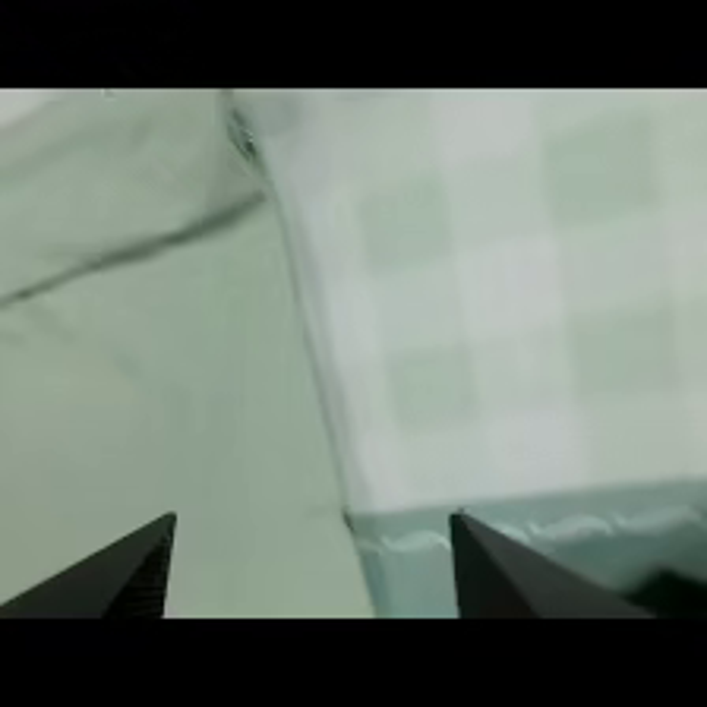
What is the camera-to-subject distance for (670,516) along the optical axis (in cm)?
30.8

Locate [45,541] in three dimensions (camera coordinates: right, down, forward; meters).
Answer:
(-0.169, 0.096, 0.468)

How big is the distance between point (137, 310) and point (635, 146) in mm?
254

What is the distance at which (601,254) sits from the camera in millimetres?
294

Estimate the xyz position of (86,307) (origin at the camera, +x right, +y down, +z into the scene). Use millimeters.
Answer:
(-125, -48, 410)

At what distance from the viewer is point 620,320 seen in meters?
0.297

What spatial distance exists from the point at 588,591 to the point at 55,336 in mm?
354

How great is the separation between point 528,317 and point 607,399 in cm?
4.8

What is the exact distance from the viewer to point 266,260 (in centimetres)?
35.7

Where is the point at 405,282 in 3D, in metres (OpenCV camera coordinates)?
(0.045, -0.051, 0.331)

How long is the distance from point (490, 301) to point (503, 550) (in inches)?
6.78

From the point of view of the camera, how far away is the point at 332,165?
333mm

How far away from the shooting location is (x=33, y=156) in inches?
15.83

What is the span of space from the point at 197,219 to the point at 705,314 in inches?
9.23

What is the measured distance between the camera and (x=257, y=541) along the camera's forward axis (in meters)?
0.400

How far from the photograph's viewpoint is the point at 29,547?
47.5 centimetres

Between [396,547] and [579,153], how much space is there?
20.1 cm

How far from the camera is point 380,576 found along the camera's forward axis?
374mm
